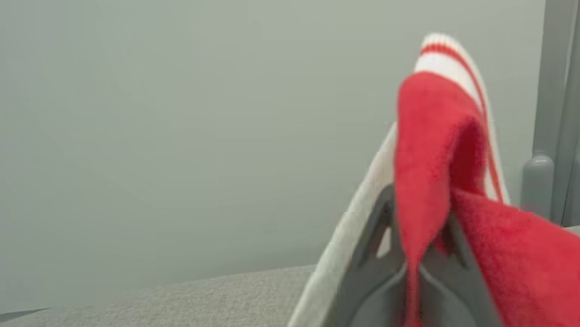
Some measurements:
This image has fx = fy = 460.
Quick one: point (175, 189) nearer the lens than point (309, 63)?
No
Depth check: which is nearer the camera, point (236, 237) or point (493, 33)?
Point (493, 33)
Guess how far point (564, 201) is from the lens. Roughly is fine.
549mm
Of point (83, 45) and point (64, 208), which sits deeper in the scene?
Point (64, 208)
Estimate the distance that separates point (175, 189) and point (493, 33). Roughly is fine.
421mm
